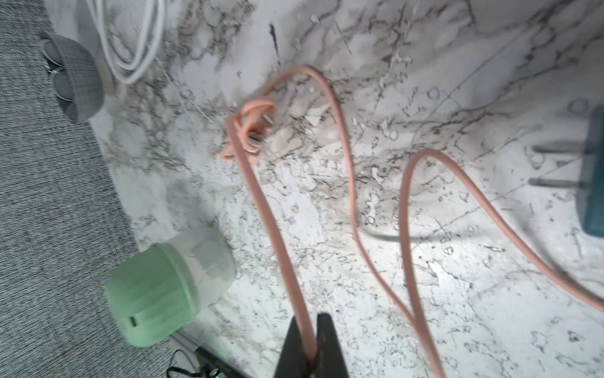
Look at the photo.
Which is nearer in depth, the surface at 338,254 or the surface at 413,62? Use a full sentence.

Of the surface at 413,62 and the surface at 338,254, the one nearer the lens is the surface at 413,62.

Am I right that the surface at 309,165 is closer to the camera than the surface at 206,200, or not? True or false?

true

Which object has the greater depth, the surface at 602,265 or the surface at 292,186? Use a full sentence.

From the camera's viewpoint, the farther of the surface at 602,265 and the surface at 292,186 is the surface at 292,186.

